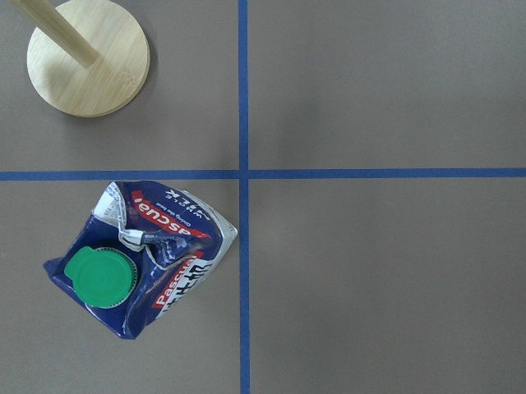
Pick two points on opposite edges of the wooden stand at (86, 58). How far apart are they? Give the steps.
Actual span: about 12.9 cm
Opposite edges: (27, 58), (149, 58)
Apparent span = 149 - 27 = 122 px
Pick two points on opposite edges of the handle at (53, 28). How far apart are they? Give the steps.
Actual span: about 2.1 cm
Opposite edges: (47, 35), (64, 18)
Apparent span = sqrt((64 - 47)^2 + (35 - 18)^2) = 24 px
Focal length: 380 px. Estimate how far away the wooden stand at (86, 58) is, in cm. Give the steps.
Distance = focal length * actual span / apparent span = 380 * 12.9 / 122 = 40.2 cm
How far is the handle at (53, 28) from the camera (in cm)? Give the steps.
Distance = focal length * actual span / apparent span = 380 * 2.1 / 24 = 33.2 cm
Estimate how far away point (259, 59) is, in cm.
41.6
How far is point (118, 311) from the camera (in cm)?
21.8
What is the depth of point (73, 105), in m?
0.400
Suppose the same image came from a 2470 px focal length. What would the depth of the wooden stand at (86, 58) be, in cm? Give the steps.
Distance = focal length * actual span / apparent span = 2470 * 12.9 / 122 = 261.2 cm
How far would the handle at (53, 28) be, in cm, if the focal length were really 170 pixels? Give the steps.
Distance = focal length * actual span / apparent span = 170 * 2.1 / 24 = 14.9 cm
